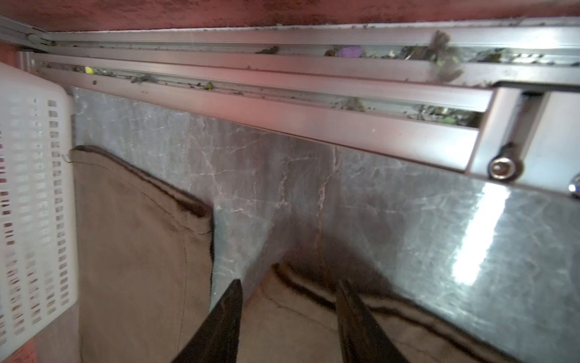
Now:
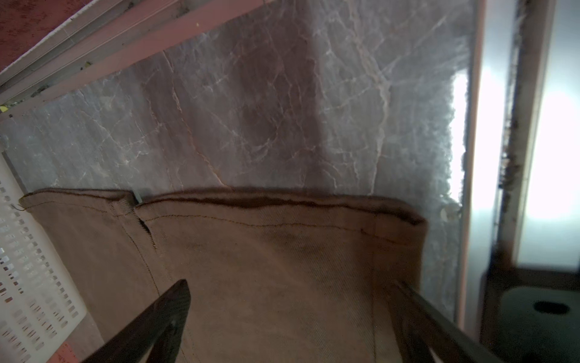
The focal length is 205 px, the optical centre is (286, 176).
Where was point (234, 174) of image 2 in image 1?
hidden
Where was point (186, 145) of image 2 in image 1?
[307, 238]
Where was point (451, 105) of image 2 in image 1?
out of view
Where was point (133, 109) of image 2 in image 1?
[260, 171]
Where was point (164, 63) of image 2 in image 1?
[328, 157]
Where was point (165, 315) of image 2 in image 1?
on the gripper
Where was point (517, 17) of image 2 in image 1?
out of view
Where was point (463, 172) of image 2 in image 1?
out of view
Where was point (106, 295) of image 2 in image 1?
[109, 299]
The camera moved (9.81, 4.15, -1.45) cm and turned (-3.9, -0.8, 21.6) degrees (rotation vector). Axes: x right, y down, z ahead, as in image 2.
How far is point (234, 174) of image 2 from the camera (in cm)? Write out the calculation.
Match in image 1: hidden, so can't triangulate
Depth: about 14.0 cm
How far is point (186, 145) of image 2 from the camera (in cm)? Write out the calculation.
Match in image 1: (307, 238)
Lens distortion: small
Without the rotation = (307, 238) rotated by (3.9, 0.8, -21.6) degrees = (328, 211)
Shift in x = 328 - 186 = 142 px
Pixels from centre = 328 - 286 = 42 px
Depth = (focal length * move right - pixels from centre * move ahead) / shift = (205 * 9.81 - 42 * (-1.45)) / 142 = (2011.05 - (-60.9)) / 142 = 2071.95 / 142 = 14.6 cm
